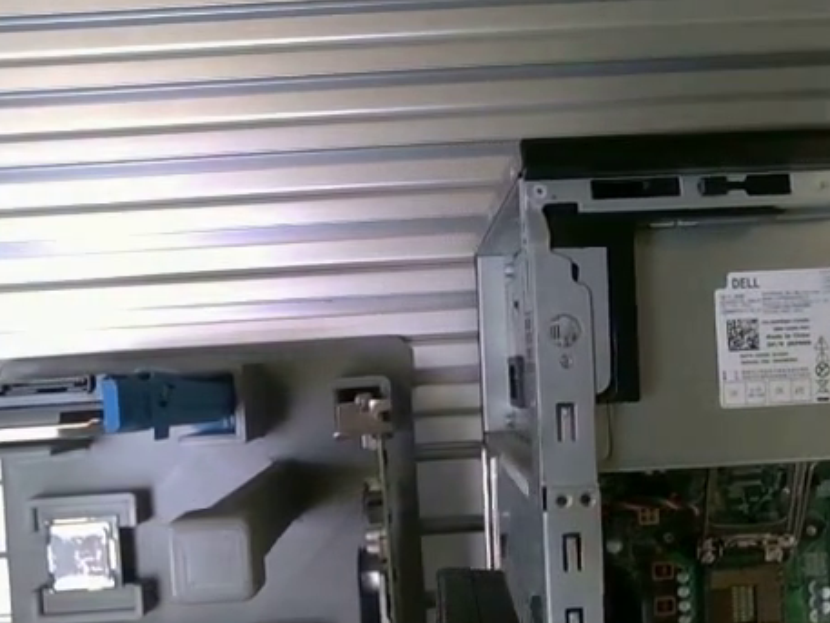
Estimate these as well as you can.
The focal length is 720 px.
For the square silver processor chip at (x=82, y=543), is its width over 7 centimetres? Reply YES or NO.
NO
